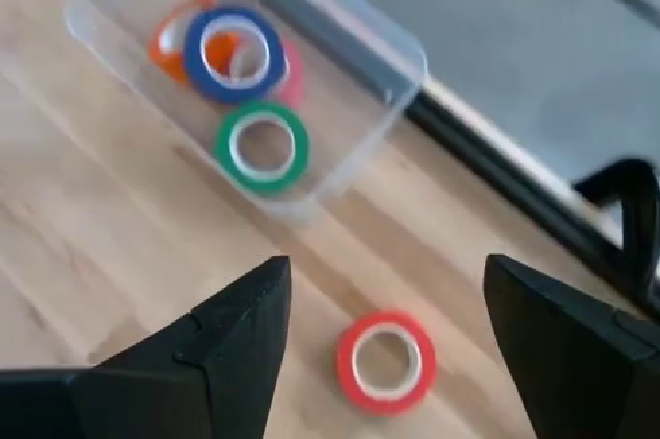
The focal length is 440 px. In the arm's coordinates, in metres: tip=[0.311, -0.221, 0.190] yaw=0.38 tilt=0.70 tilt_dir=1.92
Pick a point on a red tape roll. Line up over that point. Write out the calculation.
Red tape roll: at (385, 358)
Spot straight below the gripper: (363, 320)
Gap right in the image ≈ 0.014 m
Gap up in the image ≈ -0.023 m
Image right, in the arm's axes = (cos(yaw), sin(yaw)) = (cos(0.38), sin(0.38)) = (0.929, 0.371)
Image up, in the arm's axes = (-sin(yaw), cos(yaw)) = (-0.371, 0.929)
Move = gap right * image right + gap up * image up = 0.014 * (0.929, 0.371) + (-0.023) * (-0.371, 0.929) = (0.022, -0.016) m
Goal = tip + move = (0.311, -0.221) + (0.022, -0.016) = (0.333, -0.237) m
Distance to move = sqrt(0.022^2 + (-0.016)^2) = 0.027 m
Lined up before the move (within 0.02 m)? 0.027 >= 0.02, so no
